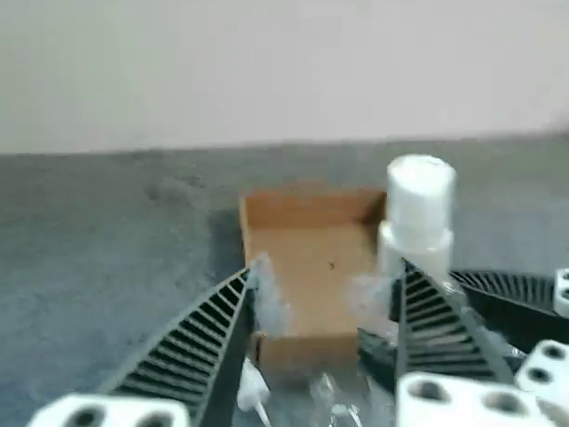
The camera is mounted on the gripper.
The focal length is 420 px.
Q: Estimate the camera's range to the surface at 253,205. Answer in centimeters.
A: 41.6 centimeters or so.
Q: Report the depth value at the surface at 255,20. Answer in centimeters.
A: Approximately 44.4 centimeters.
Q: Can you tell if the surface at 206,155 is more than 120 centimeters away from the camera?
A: no
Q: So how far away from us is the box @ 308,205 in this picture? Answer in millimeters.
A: Roughly 419 millimeters.
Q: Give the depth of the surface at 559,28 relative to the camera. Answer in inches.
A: Approximately 19.5 inches.
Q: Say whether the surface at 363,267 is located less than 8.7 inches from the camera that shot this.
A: no
